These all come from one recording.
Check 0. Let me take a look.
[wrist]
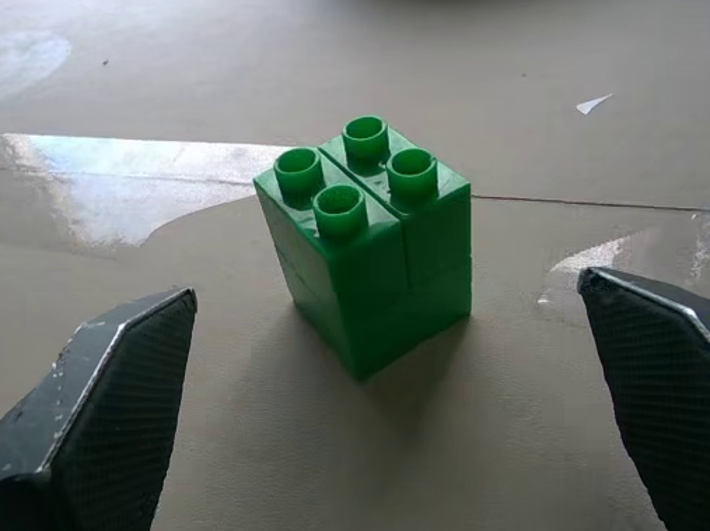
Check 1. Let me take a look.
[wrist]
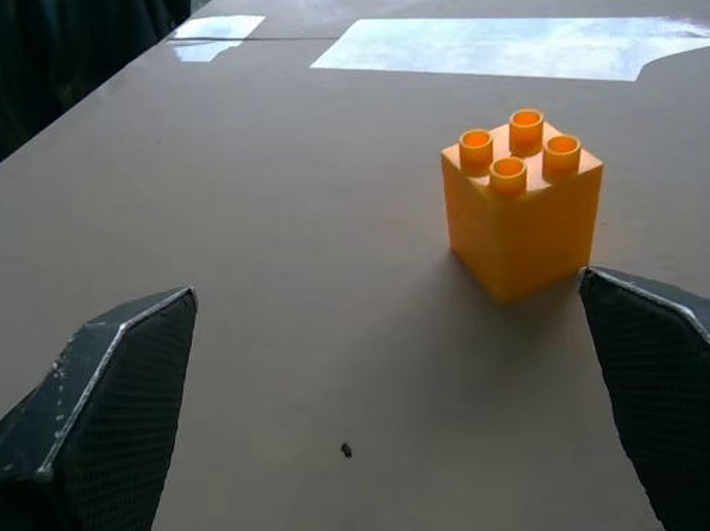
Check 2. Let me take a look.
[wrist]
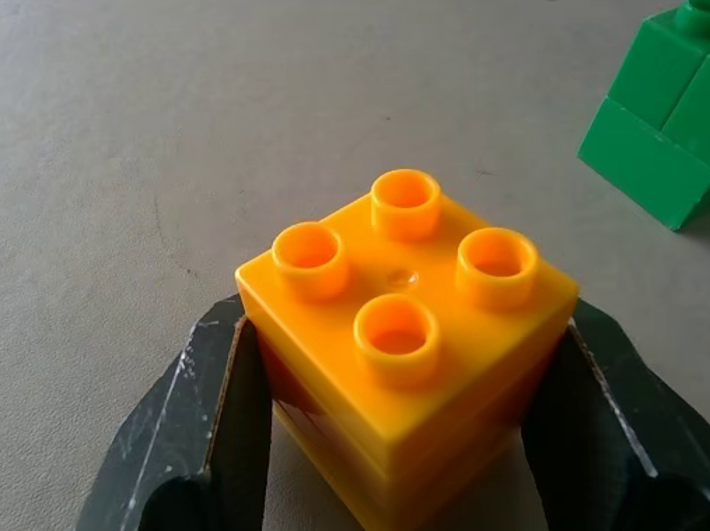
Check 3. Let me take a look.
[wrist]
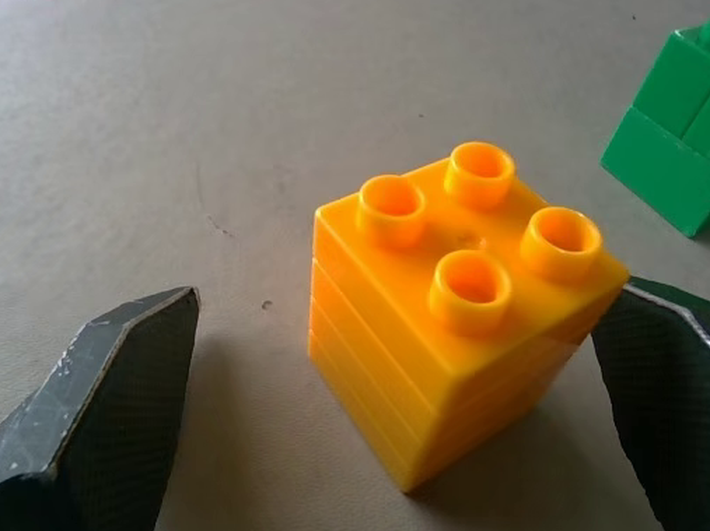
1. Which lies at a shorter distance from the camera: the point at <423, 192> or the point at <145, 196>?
The point at <423, 192>.
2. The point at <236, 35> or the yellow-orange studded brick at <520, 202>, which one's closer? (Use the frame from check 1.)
The yellow-orange studded brick at <520, 202>.
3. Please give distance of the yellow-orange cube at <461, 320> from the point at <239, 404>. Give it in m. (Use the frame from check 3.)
0.050m.
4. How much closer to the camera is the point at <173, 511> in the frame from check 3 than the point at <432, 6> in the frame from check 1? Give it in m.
0.312m.
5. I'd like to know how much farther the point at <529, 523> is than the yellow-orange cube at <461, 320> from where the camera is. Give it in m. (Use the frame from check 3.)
0.021m.
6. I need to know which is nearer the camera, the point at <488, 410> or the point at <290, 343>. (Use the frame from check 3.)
The point at <488, 410>.
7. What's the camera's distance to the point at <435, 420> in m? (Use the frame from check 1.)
0.151m.
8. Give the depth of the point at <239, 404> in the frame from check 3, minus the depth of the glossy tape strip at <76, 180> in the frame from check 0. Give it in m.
-0.129m.
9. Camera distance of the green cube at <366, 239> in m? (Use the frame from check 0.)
0.104m.
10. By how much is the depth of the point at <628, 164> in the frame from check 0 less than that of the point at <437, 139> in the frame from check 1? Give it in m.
0.086m.
